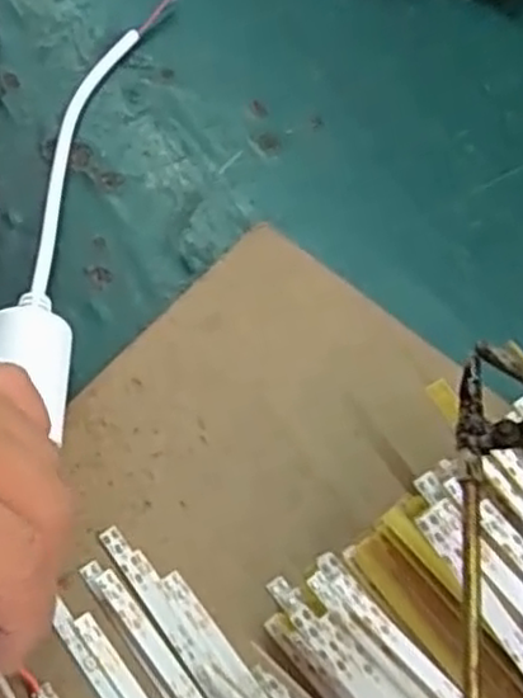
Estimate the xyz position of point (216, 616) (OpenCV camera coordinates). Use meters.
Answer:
(-0.014, 0.082, 0.260)

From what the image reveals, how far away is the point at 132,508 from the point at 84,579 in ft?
0.088

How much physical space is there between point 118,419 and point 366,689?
0.114 metres

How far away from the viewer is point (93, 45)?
350mm

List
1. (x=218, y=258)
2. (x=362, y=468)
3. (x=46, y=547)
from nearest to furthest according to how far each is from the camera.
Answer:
(x=46, y=547) < (x=362, y=468) < (x=218, y=258)

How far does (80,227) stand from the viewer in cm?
31.6

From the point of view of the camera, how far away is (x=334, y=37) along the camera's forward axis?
363mm

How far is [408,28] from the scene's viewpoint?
0.371 m

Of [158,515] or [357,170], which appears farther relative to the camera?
[357,170]

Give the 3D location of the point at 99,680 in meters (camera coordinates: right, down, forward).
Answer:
(-0.048, 0.098, 0.248)

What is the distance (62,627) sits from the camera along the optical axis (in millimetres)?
252

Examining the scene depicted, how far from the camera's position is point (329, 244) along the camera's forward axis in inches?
12.72

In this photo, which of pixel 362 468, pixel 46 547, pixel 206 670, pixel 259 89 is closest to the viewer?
pixel 46 547

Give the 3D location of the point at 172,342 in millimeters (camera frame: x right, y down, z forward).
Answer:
(-32, -2, 296)

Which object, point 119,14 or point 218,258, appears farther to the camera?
point 119,14

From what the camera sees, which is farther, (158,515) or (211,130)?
(211,130)

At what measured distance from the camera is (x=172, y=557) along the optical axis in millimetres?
267

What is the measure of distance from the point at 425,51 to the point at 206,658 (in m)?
0.258

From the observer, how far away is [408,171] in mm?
339

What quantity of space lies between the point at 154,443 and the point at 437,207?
143mm

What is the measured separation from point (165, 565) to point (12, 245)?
13.2 centimetres

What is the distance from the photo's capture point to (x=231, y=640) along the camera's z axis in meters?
0.257

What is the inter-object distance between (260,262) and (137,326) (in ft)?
0.166
